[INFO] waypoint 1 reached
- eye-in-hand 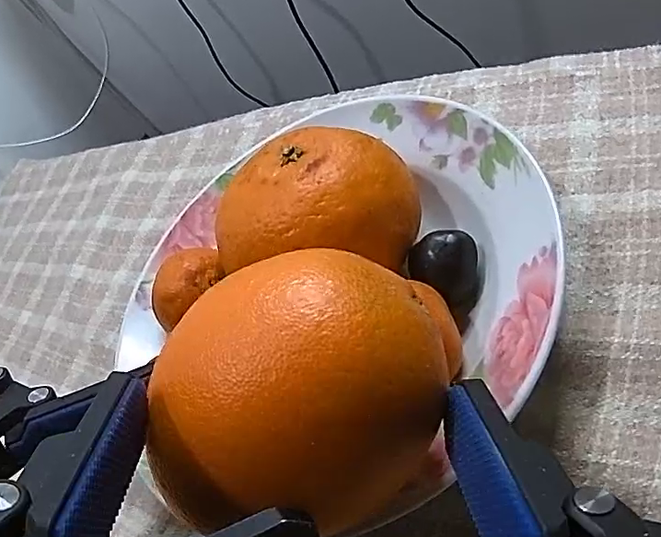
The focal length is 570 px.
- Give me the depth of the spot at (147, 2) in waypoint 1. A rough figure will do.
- approx. 20 inches
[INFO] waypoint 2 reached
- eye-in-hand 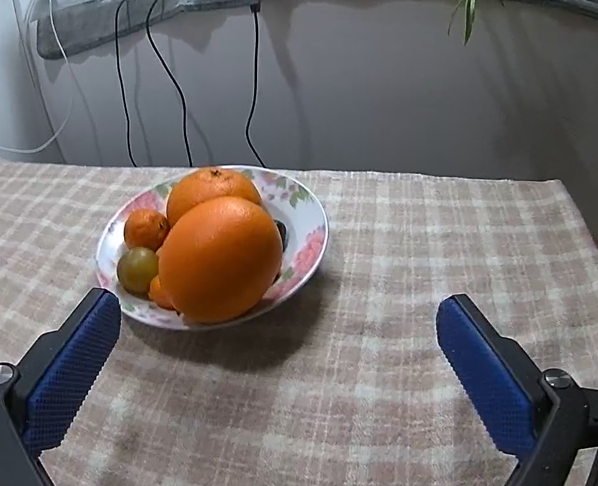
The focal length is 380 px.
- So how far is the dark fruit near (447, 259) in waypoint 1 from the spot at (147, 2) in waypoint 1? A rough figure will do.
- approx. 19 inches
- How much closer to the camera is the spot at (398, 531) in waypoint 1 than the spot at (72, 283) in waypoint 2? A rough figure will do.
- 5 inches
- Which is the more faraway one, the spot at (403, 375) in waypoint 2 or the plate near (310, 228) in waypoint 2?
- the plate near (310, 228) in waypoint 2
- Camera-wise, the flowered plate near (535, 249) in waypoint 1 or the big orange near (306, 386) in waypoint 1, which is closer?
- the big orange
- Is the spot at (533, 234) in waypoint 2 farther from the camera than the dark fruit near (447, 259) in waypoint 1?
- yep
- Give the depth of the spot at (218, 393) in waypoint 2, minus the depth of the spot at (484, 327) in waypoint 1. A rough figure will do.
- 2 inches
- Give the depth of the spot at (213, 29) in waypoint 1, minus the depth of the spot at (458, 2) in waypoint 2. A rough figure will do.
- 6 inches
